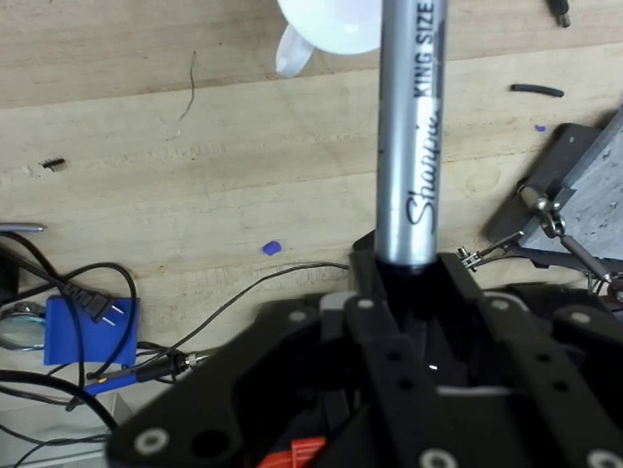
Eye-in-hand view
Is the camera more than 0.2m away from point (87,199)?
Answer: yep
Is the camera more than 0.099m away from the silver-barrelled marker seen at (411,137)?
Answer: yep
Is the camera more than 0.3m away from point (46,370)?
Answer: yep
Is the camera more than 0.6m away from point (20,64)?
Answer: nope
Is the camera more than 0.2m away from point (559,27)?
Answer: yep
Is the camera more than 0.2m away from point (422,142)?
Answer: nope
